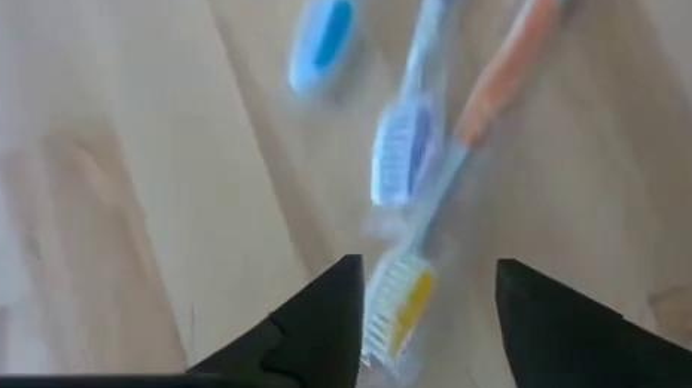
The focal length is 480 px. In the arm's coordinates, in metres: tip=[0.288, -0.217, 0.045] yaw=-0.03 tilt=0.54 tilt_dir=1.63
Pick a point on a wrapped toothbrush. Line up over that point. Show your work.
Wrapped toothbrush: pixel (398, 311)
Going straight down, the gripper lands at: (426, 280)
Offset right in the picture ≈ -0.009 m
Offset up in the picture ≈ -0.010 m
Picture right, in the arm's axes = (cos(yaw), sin(yaw)) = (cos(-0.03), sin(-0.03)) = (1.000, -0.030)
Picture up, in the arm's axes = (-sin(yaw), cos(yaw)) = (0.030, 1.000)
Move = offset right · picture right + offset up · picture up = -0.009 · (1.000, -0.030) + (-0.010) · (0.030, 1.000) = (-0.009, -0.010) m
Target = tip + move = (0.288, -0.217) + (-0.009, -0.010) = (0.279, -0.227) m
Distance to move = √((-0.009)² + (-0.010)²) = 0.013 m
Lined up already (within 0.02 m)? 0.013 < 0.02, so yes
